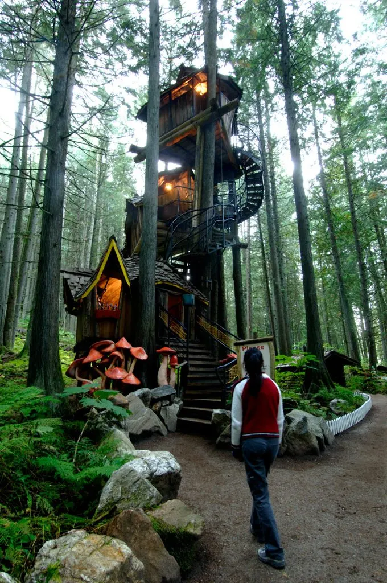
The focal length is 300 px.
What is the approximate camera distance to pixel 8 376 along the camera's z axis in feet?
28.8

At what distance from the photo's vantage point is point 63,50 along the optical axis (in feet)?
21.9

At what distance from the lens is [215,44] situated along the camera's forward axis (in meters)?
14.9

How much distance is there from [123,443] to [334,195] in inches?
954

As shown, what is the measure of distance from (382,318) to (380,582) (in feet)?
85.5

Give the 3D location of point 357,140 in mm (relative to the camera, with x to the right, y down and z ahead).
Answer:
(10688, -9836, 19578)

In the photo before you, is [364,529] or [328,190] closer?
[364,529]

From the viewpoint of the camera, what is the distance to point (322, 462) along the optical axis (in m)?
5.88

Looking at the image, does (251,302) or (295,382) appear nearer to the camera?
(295,382)

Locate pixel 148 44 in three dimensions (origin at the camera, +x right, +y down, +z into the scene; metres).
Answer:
(-1.66, -9.20, 11.19)

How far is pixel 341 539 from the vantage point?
11.0ft

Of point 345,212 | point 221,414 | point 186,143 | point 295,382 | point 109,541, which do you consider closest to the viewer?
point 109,541

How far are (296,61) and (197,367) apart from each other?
14.5 meters

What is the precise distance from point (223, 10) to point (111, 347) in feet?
56.3

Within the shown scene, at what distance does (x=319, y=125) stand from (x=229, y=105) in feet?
23.6

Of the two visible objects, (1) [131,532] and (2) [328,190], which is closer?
(1) [131,532]

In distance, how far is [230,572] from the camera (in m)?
2.85

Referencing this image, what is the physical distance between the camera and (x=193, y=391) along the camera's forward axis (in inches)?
351

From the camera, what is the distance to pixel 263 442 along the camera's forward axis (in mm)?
3096

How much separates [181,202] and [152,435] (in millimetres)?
14739

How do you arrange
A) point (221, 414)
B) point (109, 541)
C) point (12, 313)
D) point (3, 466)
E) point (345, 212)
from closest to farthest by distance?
point (109, 541) → point (3, 466) → point (221, 414) → point (12, 313) → point (345, 212)

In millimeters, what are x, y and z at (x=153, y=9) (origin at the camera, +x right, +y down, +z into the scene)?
(-1454, -10218, 10898)

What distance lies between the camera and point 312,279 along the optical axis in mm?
10141
